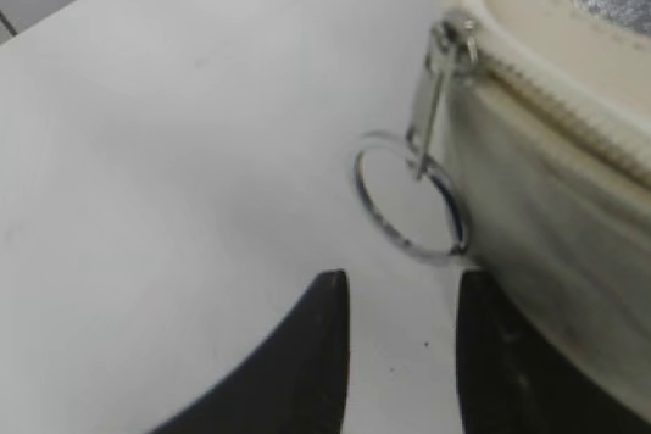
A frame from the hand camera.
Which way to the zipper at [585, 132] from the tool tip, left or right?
My answer: right.

